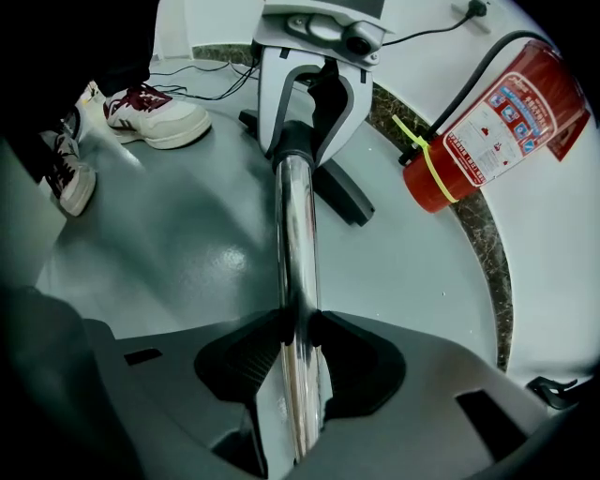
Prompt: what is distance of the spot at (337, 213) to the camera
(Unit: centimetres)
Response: 19.7 centimetres

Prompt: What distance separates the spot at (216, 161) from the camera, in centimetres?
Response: 17.9 centimetres

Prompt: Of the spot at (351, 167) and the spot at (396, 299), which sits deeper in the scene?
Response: the spot at (351, 167)

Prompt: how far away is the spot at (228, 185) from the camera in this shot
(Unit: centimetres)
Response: 17.4 centimetres

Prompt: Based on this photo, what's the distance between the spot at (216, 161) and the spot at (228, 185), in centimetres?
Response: 5.3 centimetres

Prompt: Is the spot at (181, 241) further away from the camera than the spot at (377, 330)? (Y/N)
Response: Y

